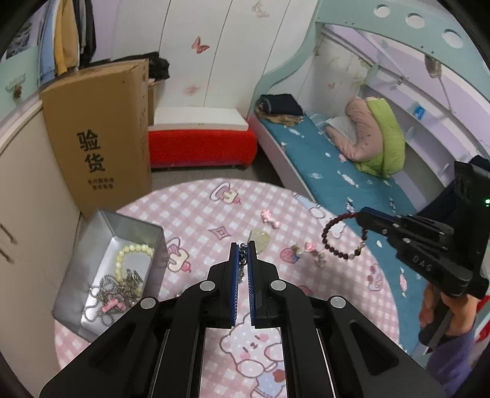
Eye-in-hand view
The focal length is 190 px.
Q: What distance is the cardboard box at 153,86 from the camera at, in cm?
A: 86.1 cm.
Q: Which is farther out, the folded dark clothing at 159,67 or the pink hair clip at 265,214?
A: The folded dark clothing.
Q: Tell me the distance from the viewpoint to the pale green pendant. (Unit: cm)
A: 28.1 cm.
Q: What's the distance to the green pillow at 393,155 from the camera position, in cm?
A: 106.4 cm.
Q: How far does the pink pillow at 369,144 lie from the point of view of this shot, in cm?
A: 109.9 cm.
